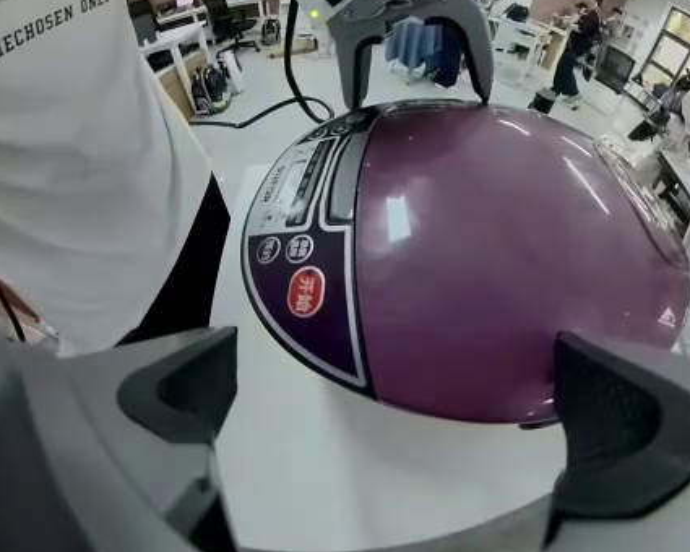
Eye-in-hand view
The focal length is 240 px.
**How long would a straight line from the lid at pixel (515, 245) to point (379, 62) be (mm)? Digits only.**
3304

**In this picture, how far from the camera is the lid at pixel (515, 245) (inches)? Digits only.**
4.0

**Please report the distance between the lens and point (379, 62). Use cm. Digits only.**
220.7

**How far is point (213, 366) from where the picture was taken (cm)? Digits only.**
9.3

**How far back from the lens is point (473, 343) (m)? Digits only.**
0.088

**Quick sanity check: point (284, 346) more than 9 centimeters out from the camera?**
Yes.

